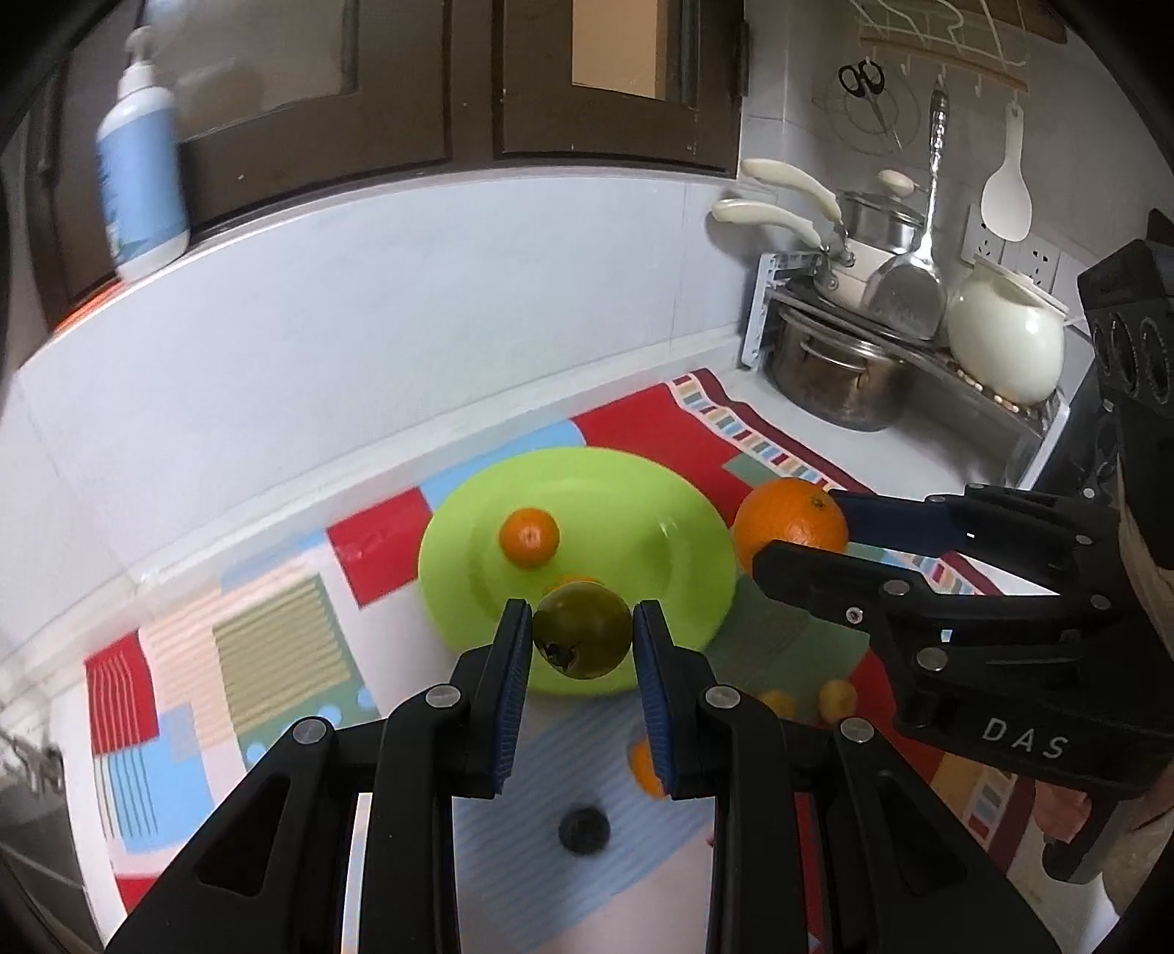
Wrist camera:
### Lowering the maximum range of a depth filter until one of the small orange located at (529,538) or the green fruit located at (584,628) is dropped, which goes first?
the small orange

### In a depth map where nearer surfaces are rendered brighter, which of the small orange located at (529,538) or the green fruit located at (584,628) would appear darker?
the small orange

